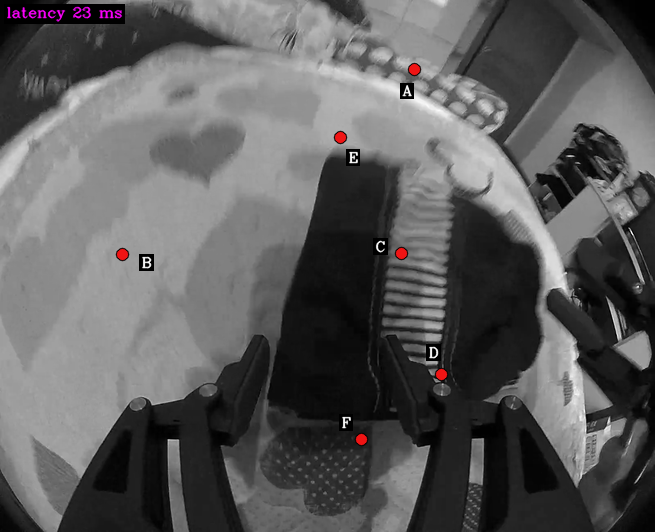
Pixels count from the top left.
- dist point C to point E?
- Roughly 0.171m in a straight line.
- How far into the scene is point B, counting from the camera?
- Looks like 0.120m.
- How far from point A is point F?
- Approximately 0.590m.
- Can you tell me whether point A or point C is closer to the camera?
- Going with point C.
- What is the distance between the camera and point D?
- Somewhere near 0.105m.
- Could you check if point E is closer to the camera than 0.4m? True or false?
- True
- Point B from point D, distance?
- Close to 0.193m.
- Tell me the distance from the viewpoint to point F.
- Somewhere near 0.112m.
